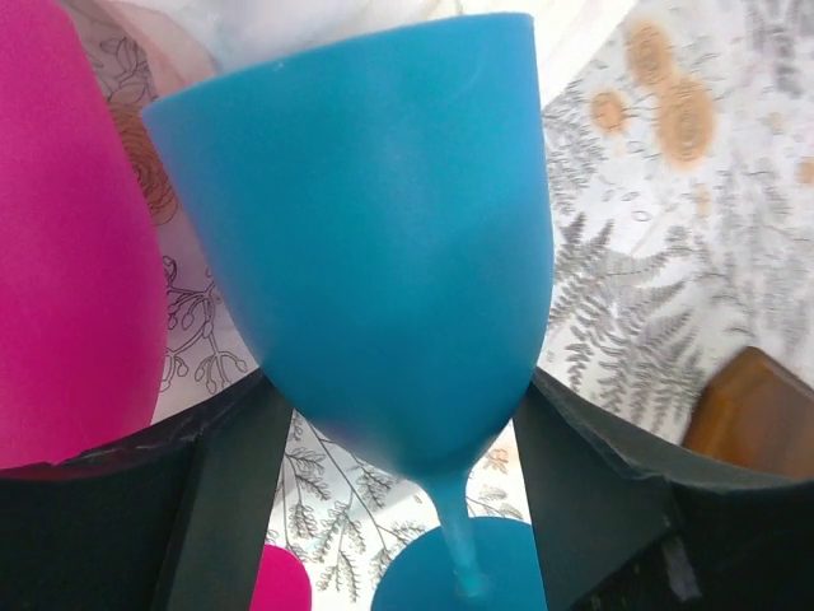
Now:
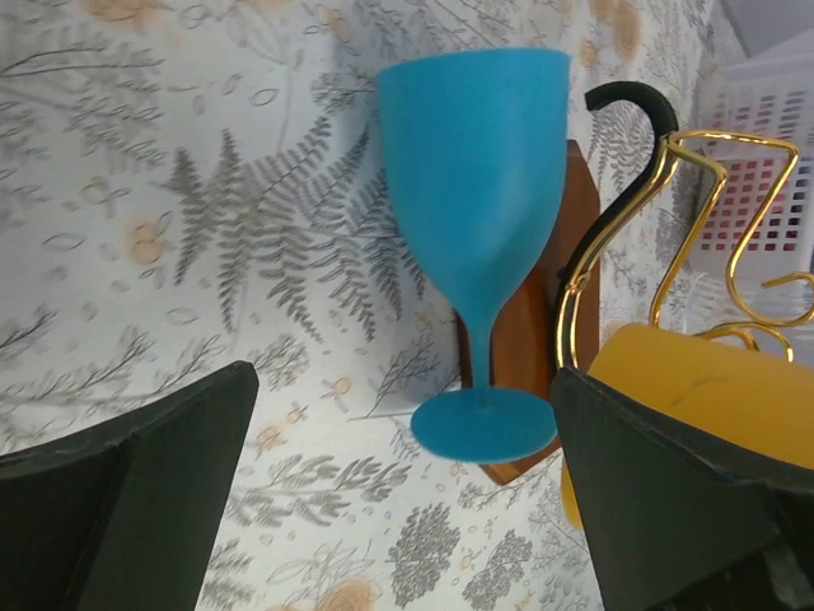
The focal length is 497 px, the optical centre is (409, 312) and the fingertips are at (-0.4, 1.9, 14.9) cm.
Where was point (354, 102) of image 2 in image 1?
[686, 257]
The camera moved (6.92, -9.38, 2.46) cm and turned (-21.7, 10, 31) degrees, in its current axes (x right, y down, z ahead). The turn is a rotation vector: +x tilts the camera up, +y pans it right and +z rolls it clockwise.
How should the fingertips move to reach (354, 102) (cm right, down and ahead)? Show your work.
Match in image 1: (686, 257)
Lens distortion: small
Without the rotation = (686, 257) rotated by (21.7, -10, -31) degrees = (496, -65)
Shift in y = -65 - 102 = -167 px
Pixels from centre = -65 - 312 = -377 px
Depth = (focal length · move down - pixels from centre · move ahead) / shift = (497 · (-9.38) - (-377) · 2.46) / (-167) = (-4661.86 - (-927.42)) / (-167) = -3734.44 / (-167) = 22.4 cm
Right of the camera = (x - centre x) · depth / focal length = (354 - 409) · 22.4 / 497 = -2.5 cm
Down from the camera = (y - centre y) · depth / focal length = (102 - 312) · 22.4 / 497 = -9.5 cm
Offset = (right, down, depth) - fingertips = (-2.5, -9.5, 22.4) - (-0.4, 1.9, 14.9) = (-2.1, -11.4, 7.5) cm
Between the fingers? no
